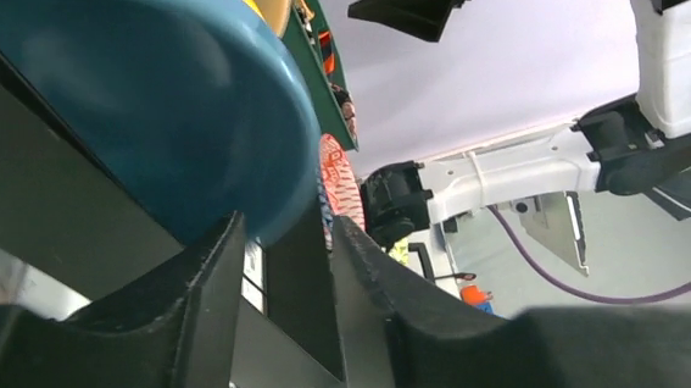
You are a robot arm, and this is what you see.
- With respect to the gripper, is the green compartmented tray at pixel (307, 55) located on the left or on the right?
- Right.
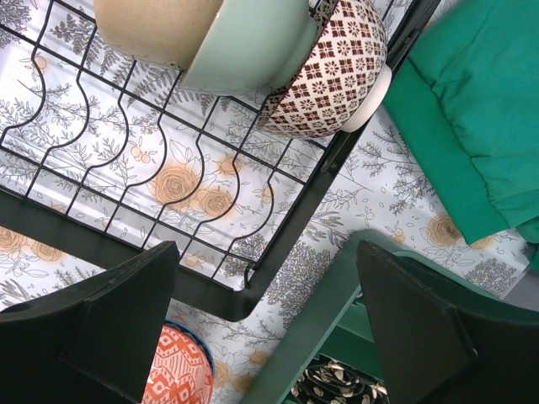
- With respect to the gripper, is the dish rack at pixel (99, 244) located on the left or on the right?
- Left.
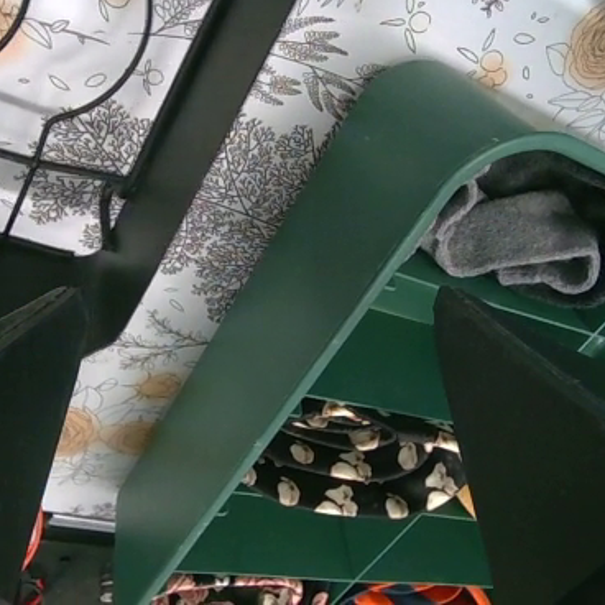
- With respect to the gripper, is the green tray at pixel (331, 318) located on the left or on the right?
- Right.
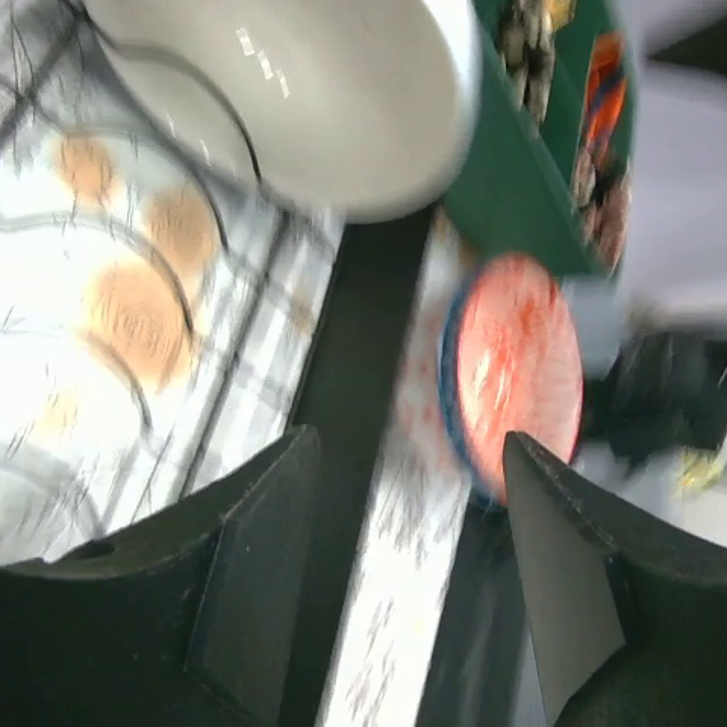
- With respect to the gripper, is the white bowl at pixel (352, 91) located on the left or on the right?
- Left.
